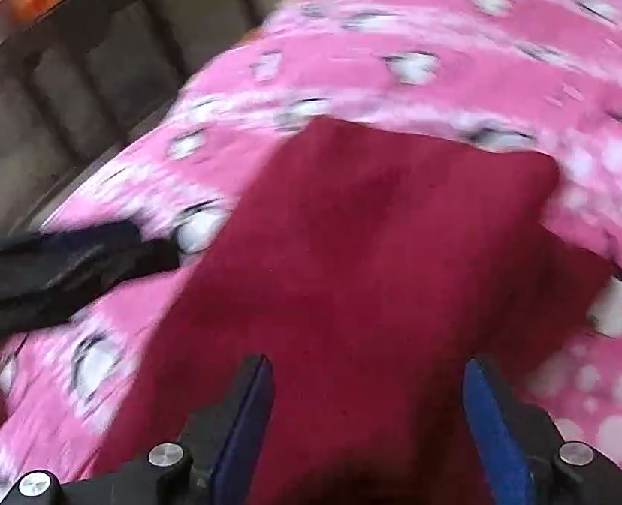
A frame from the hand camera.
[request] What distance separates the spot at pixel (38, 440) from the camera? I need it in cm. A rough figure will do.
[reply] 28 centimeters
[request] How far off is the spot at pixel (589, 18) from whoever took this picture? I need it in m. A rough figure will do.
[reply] 0.35 meters
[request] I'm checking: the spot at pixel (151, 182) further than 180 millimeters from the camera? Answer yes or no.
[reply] Yes
